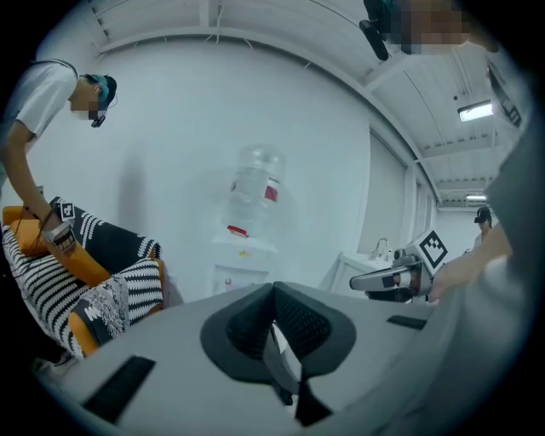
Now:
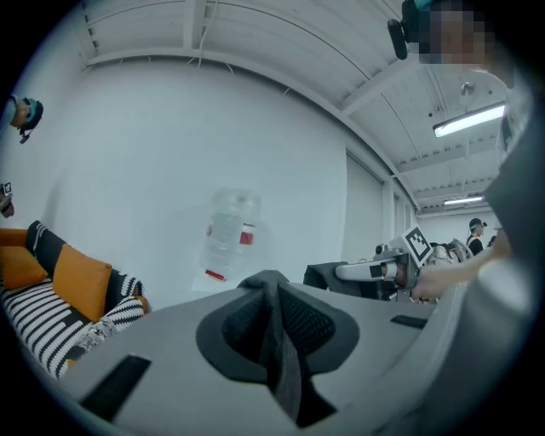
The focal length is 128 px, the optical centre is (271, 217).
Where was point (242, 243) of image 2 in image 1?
[267, 197]
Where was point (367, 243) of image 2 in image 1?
[387, 229]
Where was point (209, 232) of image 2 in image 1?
[233, 187]
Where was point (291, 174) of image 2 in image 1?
[314, 144]
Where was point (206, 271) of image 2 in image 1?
[228, 226]
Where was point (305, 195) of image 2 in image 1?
[328, 166]
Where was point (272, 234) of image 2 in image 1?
[293, 201]
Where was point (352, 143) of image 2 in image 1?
[376, 121]
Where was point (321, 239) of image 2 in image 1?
[342, 213]
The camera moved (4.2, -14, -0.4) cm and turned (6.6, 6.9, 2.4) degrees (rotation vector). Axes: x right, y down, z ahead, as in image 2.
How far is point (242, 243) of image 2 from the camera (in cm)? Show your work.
In image 1: (267, 197)
Lens distortion: small
Corrected for the turn = (267, 197) rotated by (-6.6, -6.9, -2.4) degrees = (251, 212)
Disparity in y = 212 - 243 = -31 px
Pixels from centre = 212 - 217 = -5 px
Depth = (focal length · move down - pixels from centre · move ahead) / disparity = (128 · (-14) - (-5) · (-0.4)) / (-31) = (-1792 - 2) / (-31) = -1794 / (-31) = 57.9 cm
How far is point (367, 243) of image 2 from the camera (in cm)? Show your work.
In image 1: (387, 229)
Lens distortion: too large to triangulate
Estimated depth ≈ 176.3 cm
